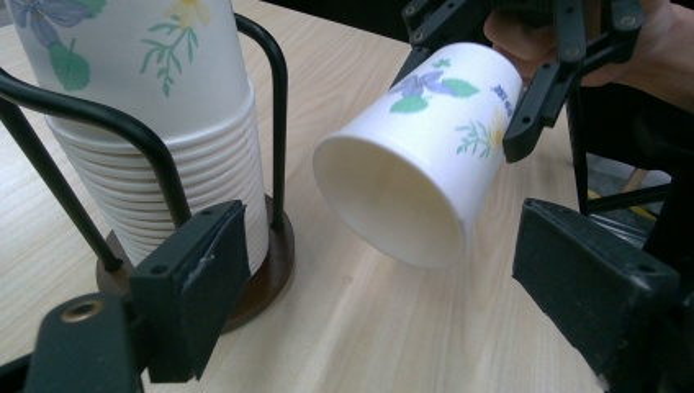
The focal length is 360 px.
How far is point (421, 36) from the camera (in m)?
0.19
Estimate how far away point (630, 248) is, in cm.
6.9
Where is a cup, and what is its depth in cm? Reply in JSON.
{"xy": [406, 167], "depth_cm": 11.4}
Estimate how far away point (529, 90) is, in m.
0.15
